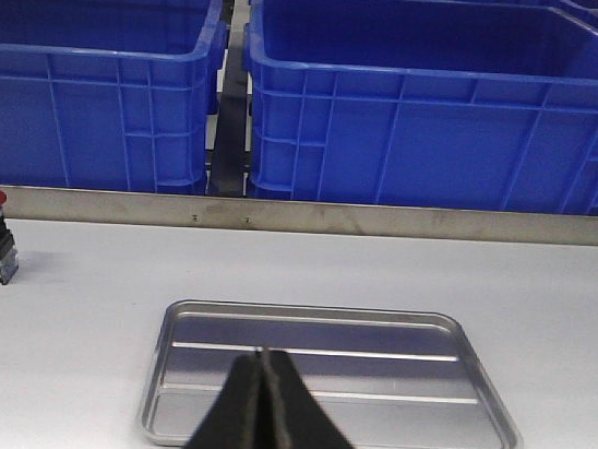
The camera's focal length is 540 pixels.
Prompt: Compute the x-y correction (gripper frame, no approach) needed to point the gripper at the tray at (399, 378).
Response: 101 mm to the right, 153 mm down

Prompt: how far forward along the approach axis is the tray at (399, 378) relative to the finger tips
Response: approximately 232 mm

